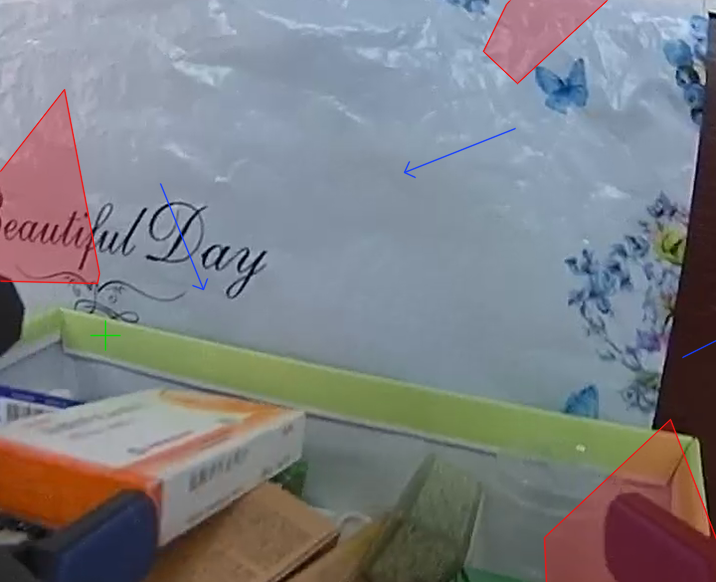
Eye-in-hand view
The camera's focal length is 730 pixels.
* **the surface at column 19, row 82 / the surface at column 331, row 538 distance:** 24.5 centimeters
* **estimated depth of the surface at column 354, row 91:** 26.3 centimeters
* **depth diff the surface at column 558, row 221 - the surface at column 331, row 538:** 3.6 centimeters
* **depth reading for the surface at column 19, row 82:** 30.7 centimeters
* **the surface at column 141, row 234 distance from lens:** 30.1 centimeters
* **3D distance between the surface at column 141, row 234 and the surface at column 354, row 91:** 10.9 centimeters
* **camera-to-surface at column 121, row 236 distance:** 30.5 centimeters
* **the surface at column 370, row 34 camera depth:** 25.8 centimeters
